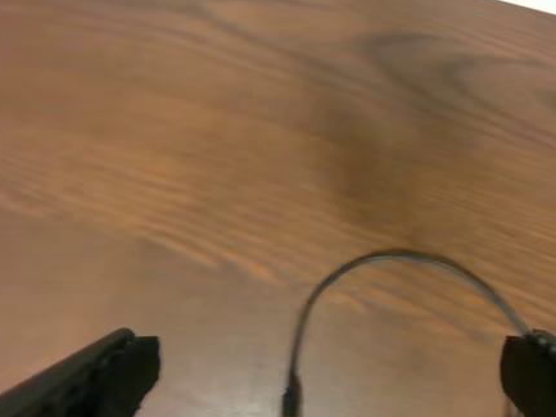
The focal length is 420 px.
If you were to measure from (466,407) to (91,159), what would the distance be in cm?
39.7

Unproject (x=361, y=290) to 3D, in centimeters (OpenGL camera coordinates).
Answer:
(7.3, -7.1, -35.5)

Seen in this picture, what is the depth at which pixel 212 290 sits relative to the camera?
36.9 centimetres

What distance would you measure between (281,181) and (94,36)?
0.25 metres

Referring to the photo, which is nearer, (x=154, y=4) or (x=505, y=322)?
(x=505, y=322)

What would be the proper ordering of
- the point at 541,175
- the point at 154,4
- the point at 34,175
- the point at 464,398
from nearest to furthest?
the point at 464,398 < the point at 541,175 < the point at 34,175 < the point at 154,4

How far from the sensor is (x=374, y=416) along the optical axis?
1.079 ft

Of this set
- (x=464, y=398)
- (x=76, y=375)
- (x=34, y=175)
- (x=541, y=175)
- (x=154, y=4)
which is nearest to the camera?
(x=76, y=375)

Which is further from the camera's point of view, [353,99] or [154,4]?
[154,4]

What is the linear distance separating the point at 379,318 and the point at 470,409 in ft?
0.34

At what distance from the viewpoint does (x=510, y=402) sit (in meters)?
0.32

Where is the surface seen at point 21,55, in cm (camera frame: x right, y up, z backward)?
(-25.5, 15.3, -45.1)

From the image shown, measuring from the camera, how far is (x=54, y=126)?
0.43 metres

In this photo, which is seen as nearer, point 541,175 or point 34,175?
point 541,175

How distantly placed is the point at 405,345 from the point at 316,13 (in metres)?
0.34

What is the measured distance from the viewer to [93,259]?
1.274 ft

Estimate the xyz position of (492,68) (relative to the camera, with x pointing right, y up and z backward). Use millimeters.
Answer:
(216, 142, -394)

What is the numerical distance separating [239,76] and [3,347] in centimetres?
31.4

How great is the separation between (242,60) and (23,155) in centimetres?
22.4

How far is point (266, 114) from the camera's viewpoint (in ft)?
1.33

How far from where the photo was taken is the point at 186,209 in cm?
39.1

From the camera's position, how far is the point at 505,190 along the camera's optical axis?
362 millimetres

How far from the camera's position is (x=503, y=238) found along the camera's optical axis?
13.84 inches
